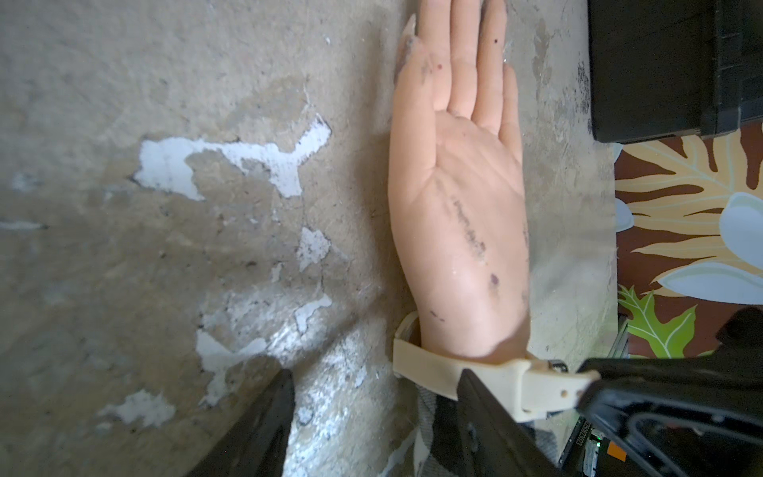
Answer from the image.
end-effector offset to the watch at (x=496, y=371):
Right: 4.3 cm / up: 0.2 cm / forward: 0.4 cm
